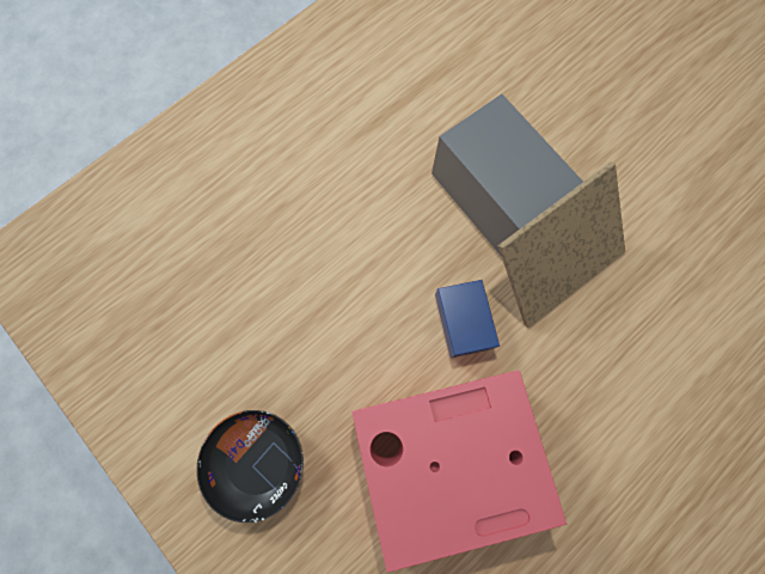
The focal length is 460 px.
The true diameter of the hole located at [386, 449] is 1.0 inches.
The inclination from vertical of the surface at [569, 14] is 90°.
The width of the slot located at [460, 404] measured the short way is 0.6 inches.
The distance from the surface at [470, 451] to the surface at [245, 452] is 7.3 inches.
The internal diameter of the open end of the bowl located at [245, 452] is 3.2 inches.
